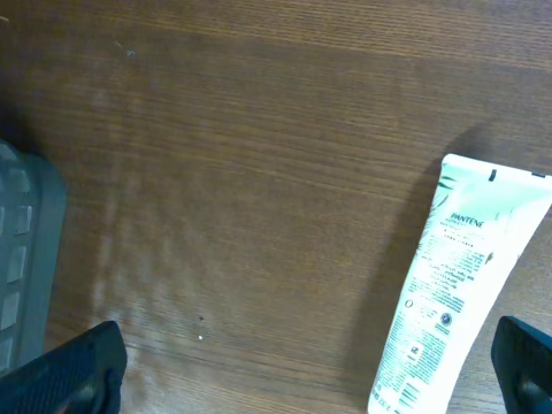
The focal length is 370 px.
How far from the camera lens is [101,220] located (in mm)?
337

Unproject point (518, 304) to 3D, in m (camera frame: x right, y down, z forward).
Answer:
(0.174, 0.070, 0.252)

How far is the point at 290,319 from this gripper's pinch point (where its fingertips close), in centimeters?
20.9

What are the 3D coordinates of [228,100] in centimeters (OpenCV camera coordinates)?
(-3.7, -8.5, 30.3)

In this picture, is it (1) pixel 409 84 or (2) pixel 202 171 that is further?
(2) pixel 202 171

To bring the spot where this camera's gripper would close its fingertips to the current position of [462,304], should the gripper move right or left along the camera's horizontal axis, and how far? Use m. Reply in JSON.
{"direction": "right", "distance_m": 0.105}

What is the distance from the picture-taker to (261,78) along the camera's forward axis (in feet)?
0.968

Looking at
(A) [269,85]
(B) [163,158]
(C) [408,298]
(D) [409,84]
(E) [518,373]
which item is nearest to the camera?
(E) [518,373]

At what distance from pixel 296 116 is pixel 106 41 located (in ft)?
0.586

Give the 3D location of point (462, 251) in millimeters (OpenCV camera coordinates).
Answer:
(116, 27, 221)

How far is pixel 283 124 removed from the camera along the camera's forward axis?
0.292 m

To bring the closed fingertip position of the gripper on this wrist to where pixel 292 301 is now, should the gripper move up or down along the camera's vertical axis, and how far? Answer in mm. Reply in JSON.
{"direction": "down", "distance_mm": 41}

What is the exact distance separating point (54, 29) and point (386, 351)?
380 mm

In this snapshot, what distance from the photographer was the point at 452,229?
0.753ft

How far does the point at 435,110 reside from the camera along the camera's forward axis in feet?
0.859

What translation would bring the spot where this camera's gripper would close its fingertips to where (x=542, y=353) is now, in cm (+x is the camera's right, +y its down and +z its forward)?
(4.6, -0.4, -2.4)

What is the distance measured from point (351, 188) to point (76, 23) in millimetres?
276

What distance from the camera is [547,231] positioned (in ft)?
0.802

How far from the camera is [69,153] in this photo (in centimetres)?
34.2

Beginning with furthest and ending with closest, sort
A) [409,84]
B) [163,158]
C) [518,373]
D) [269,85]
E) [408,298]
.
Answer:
[163,158] → [269,85] → [409,84] → [408,298] → [518,373]

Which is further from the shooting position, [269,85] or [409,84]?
[269,85]

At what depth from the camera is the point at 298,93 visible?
28.8cm

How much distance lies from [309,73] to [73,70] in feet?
0.685

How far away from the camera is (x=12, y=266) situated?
29.3cm

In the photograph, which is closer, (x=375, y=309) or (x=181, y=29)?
(x=375, y=309)

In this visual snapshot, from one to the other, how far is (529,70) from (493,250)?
135 millimetres

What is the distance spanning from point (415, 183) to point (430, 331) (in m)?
0.105
